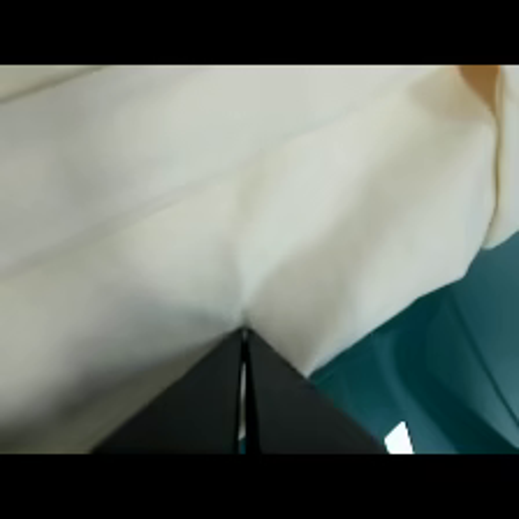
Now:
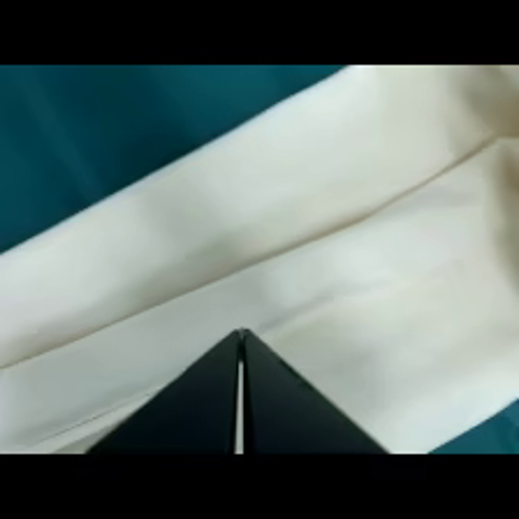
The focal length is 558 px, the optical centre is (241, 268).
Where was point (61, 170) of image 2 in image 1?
out of view
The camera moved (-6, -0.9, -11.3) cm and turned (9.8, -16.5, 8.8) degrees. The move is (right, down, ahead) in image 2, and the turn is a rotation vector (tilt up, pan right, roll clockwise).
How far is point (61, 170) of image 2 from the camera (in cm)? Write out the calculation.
In image 1: out of view, so can't triangulate
Depth by eye: about 25.1 cm
